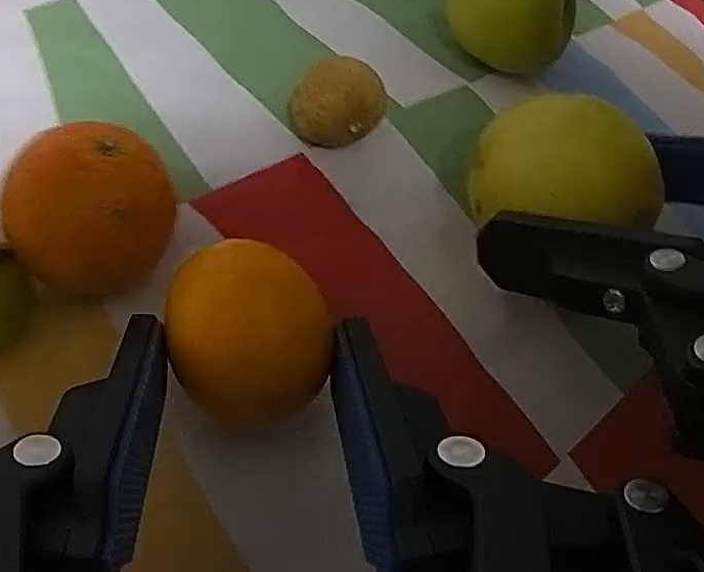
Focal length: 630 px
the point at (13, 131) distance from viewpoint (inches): 6.5
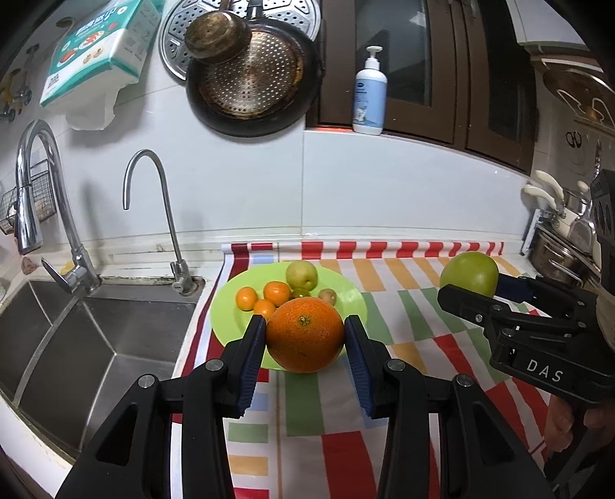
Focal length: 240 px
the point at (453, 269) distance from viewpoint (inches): 5.6
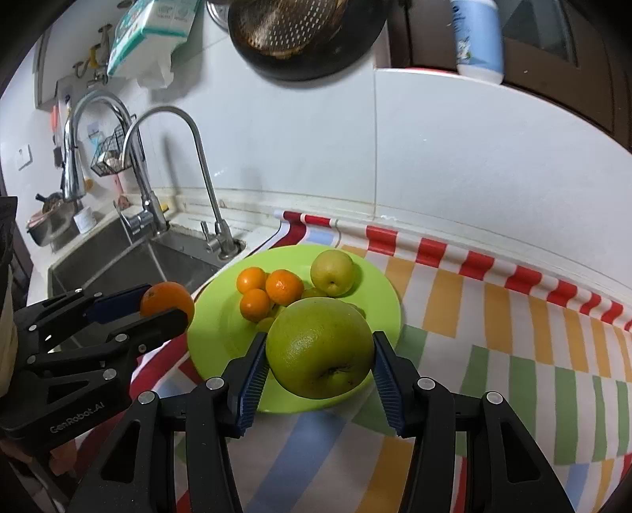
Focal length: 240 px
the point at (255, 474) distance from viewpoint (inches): 4.8
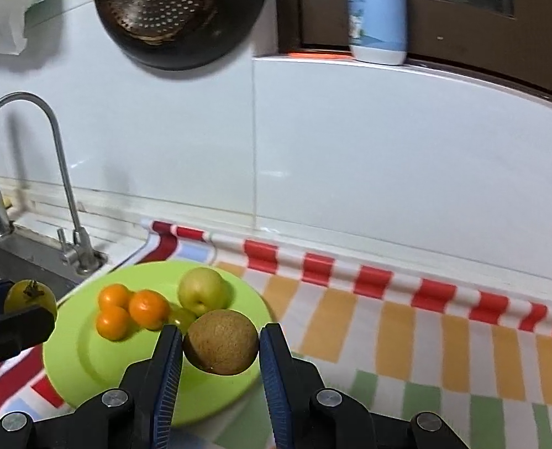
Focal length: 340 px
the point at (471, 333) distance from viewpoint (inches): 12.7
